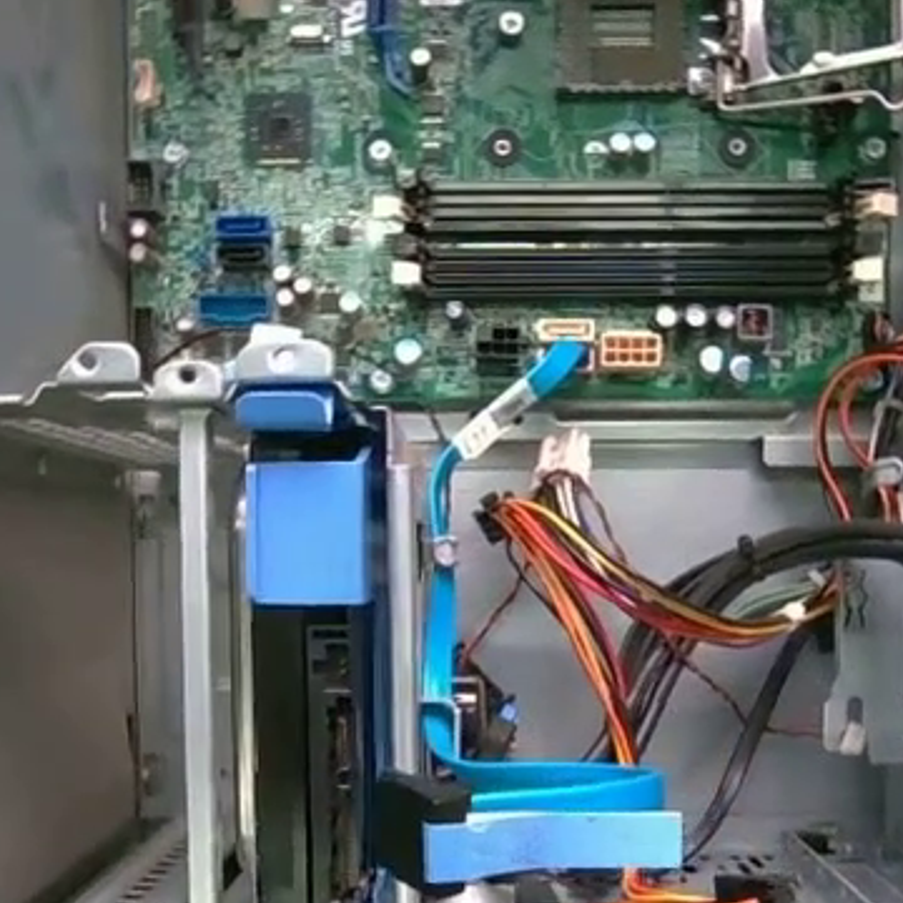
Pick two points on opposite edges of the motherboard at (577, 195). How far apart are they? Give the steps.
True size ≈ 23.1 cm
Endpoints: (131, 195), (861, 195)
Apparent size = 861 - 131 = 730 px
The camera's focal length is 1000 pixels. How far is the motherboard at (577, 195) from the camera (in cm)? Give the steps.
Distance from the camera = focal length · true size / apparent size = 1000 · 23.1 / 730 = 31.6 cm
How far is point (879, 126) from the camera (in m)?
0.319
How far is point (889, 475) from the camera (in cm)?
29.1
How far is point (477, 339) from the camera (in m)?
0.318
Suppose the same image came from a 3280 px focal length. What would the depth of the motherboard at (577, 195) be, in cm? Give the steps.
Distance from the camera = focal length · true size / apparent size = 3280 · 23.1 / 730 = 103.8 cm
